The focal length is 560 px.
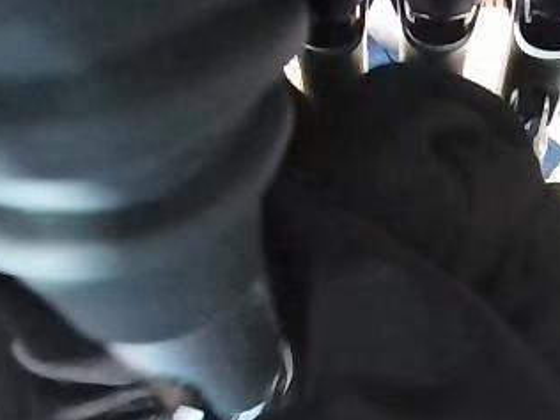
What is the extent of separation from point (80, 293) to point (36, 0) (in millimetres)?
26

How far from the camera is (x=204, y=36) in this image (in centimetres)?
4.3

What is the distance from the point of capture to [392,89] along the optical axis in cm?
9.4

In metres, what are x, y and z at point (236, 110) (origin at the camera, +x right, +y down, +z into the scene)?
(-0.003, -0.008, 0.048)

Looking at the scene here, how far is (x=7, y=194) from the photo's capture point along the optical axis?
47mm

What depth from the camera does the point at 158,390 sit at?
7.2 cm

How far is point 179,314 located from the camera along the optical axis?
58mm

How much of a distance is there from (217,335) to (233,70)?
0.097ft

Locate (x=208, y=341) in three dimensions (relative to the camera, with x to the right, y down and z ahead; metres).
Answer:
(-0.008, 0.015, 0.063)

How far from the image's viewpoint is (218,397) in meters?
0.071

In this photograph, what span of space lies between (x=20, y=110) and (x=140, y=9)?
0.010 meters

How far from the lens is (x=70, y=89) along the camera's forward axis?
4.1 centimetres

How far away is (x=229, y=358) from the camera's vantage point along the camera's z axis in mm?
67

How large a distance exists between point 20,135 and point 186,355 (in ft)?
0.100

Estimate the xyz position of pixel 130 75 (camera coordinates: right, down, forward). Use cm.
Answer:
(-1.0, -0.9, 4.2)

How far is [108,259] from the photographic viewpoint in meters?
0.051
